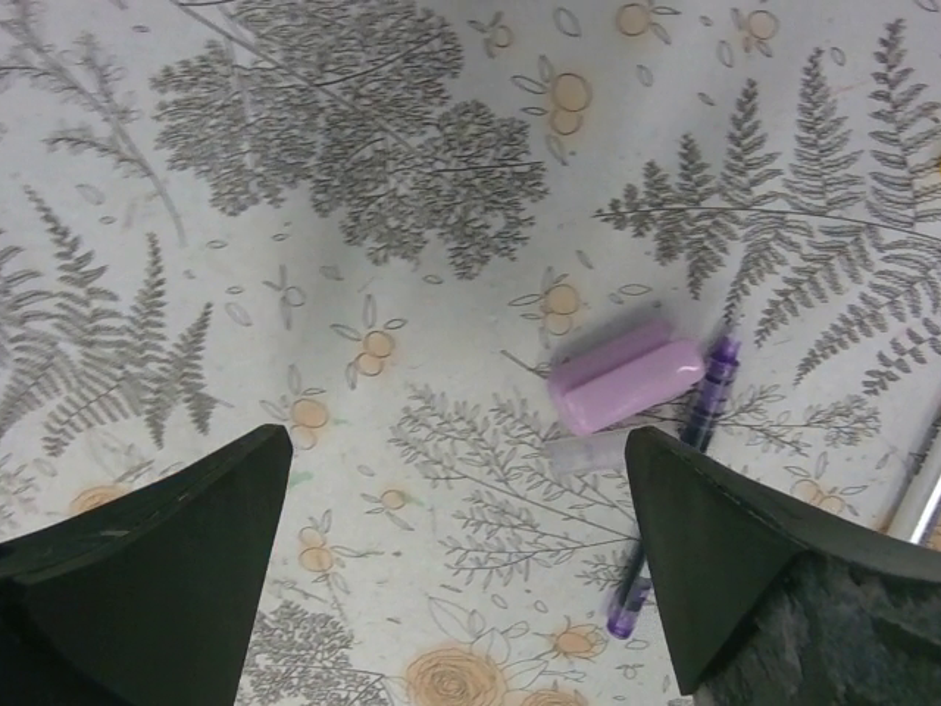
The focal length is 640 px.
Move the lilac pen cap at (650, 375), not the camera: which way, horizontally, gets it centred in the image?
left

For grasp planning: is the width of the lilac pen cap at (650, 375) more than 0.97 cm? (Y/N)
Y.

